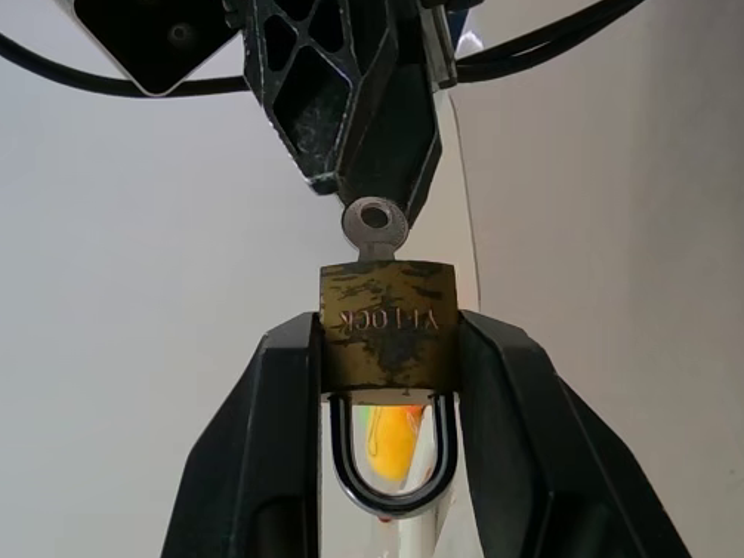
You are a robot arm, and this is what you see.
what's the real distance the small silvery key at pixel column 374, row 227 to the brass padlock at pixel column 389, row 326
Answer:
Around 2.1 cm.
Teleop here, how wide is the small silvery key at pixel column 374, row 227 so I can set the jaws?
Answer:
I'd put it at 1.2 cm.
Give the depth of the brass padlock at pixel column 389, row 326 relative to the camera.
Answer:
Somewhere near 9.2 cm.
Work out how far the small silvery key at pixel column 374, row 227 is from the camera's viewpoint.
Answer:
The depth is 10.5 cm.
